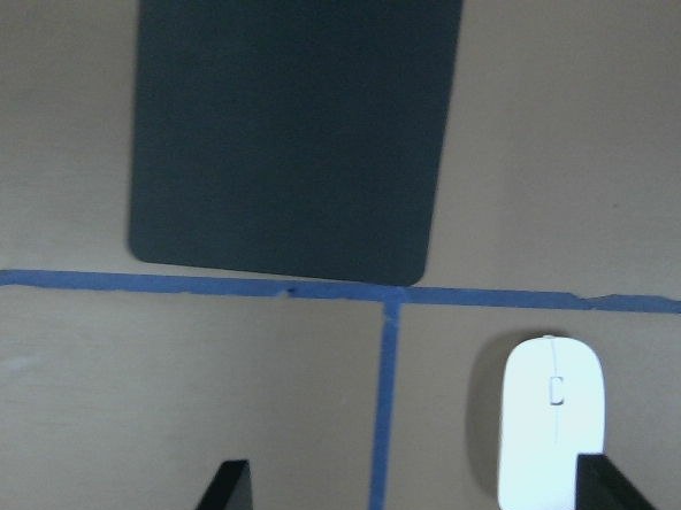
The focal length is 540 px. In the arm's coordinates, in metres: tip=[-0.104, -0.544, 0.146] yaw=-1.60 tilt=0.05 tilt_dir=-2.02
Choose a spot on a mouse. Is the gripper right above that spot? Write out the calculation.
Mouse: at (553, 396)
Going straight down, the gripper lands at: (381, 344)
Offset right in the picture ≈ 0.094 m
Offset up in the picture ≈ -0.029 m
Picture right, in the arm's axes = (cos(yaw), sin(yaw)) = (cos(-1.60), sin(-1.60)) = (-0.029, -1.000)
Picture up, in the arm's axes = (-sin(yaw), cos(yaw)) = (1.000, -0.029)
Move = offset right · picture right + offset up · picture up = 0.094 · (-0.029, -1.000) + (-0.029) · (1.000, -0.029) = (-0.032, -0.093) m
Target = tip + move = (-0.104, -0.544) + (-0.032, -0.093) = (-0.136, -0.637) m
Distance to move = √((-0.032)² + (-0.093)²) = 0.098 m
Lined up (within 0.02 m)? 0.098 ≥ 0.02, so no
